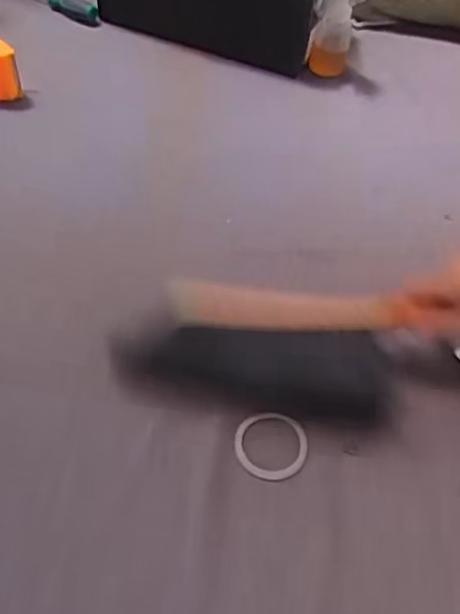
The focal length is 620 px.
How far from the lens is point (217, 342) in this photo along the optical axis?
514 millimetres

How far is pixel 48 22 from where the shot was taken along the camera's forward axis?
1012 mm

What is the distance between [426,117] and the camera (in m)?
0.87

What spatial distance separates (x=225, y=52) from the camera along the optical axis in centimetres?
96.0

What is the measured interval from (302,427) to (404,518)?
100mm

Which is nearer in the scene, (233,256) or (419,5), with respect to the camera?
(233,256)

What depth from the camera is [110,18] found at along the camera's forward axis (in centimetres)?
100.7

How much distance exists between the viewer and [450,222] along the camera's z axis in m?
0.69

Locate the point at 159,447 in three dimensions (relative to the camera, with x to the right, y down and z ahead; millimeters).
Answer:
(-54, 109, 478)

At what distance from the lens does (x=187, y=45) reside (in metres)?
0.96

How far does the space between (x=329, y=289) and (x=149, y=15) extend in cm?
59.3

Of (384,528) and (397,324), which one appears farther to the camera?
(397,324)

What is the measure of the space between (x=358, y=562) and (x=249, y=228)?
35.9cm

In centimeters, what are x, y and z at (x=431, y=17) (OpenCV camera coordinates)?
(34.3, -49.2, 105.6)

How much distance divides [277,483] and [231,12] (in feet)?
2.34

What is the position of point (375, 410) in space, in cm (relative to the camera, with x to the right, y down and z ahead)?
(11.6, 8.3, 49.2)

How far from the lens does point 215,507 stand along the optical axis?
449 millimetres

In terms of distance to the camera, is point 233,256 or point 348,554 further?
point 233,256

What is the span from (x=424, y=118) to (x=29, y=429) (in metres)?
0.68

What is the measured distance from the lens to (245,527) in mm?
440

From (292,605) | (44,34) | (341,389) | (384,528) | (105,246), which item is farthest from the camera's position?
(44,34)

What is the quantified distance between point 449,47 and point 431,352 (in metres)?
0.71

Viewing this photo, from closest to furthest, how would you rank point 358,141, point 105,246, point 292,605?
point 292,605, point 105,246, point 358,141
